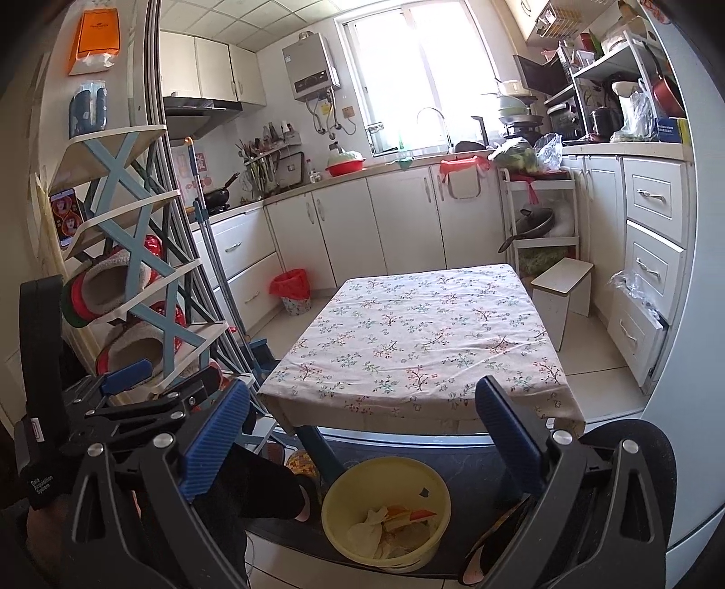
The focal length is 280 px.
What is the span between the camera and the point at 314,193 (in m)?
1.616

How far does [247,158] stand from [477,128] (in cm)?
184.5

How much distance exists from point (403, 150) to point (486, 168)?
0.862m

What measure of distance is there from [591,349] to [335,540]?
42.94 inches

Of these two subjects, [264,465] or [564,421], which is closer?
[564,421]

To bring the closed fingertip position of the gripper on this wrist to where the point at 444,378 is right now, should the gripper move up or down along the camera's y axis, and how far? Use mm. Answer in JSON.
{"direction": "down", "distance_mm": 72}

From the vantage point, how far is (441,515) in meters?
0.396

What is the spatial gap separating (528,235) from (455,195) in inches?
16.50

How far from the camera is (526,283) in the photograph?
120.3 centimetres

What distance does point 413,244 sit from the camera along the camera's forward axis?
1588 millimetres

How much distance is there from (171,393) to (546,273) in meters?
1.204

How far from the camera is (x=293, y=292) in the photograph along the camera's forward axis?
5.651ft

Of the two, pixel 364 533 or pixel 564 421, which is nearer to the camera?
pixel 564 421

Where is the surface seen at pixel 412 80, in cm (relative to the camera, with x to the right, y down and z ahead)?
(36.7, -164.9, 155.0)

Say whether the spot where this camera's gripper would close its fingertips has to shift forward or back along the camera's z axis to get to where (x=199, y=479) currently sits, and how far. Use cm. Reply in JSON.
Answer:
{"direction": "back", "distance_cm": 6.6}

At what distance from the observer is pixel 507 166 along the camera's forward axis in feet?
3.381

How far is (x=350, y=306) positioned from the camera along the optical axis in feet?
2.298

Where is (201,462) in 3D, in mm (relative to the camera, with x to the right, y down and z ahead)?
(-51, 51, 67)

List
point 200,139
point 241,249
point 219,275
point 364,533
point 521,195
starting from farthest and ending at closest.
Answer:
point 200,139, point 241,249, point 521,195, point 219,275, point 364,533

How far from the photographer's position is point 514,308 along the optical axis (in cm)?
50.3

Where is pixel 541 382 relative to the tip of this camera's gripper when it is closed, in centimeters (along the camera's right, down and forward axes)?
(24.1, 7.0, 18.1)

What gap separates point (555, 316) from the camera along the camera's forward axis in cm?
87.3

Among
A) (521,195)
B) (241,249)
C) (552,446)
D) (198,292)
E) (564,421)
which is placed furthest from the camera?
(241,249)

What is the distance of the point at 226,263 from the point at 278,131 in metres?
1.280

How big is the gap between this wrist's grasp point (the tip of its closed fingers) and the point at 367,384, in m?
0.303

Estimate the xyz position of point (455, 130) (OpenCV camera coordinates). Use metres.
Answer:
(0.651, -1.211, 1.600)

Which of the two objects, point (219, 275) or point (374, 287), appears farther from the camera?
point (219, 275)
